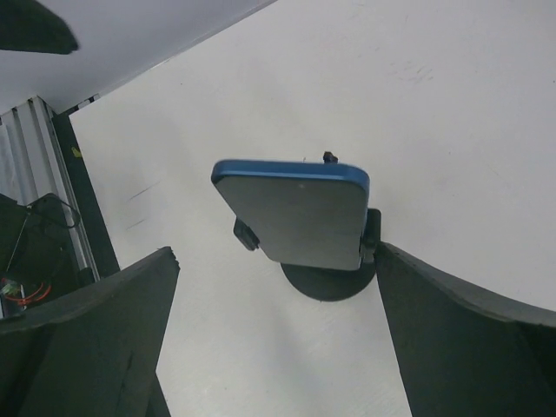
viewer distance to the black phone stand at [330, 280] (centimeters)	36.2
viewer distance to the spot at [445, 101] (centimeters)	43.5
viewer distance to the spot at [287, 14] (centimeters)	55.0
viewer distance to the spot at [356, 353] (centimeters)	33.9
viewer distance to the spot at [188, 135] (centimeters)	48.4
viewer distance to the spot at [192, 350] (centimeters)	36.7
